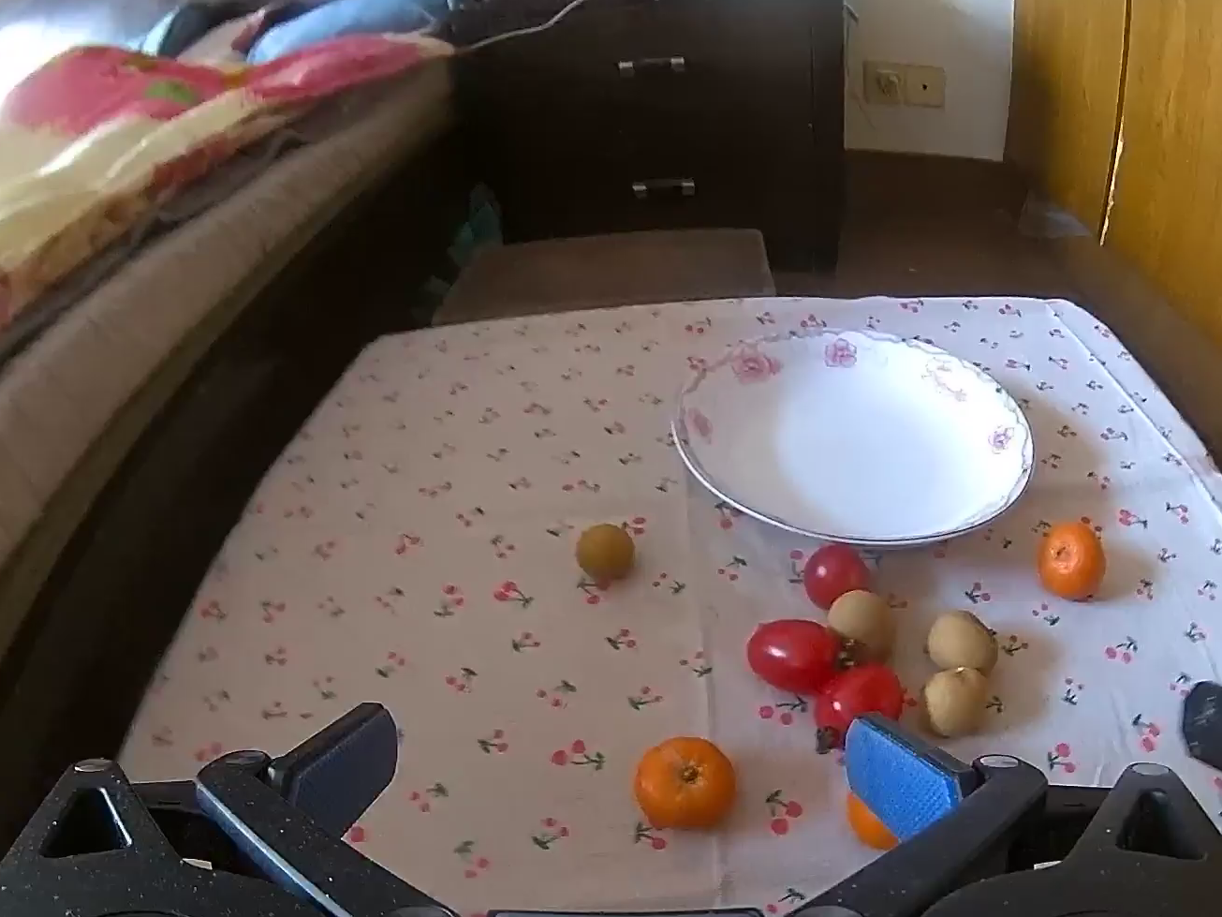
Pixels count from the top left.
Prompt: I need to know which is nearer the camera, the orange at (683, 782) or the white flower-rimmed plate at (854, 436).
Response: orange

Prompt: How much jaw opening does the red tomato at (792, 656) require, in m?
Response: 0.04

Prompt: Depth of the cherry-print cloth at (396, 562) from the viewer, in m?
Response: 0.34

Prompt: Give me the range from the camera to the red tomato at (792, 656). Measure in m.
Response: 0.26

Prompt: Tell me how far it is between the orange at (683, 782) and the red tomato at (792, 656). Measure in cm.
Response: 7

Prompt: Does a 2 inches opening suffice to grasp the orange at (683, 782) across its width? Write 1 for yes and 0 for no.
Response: 1

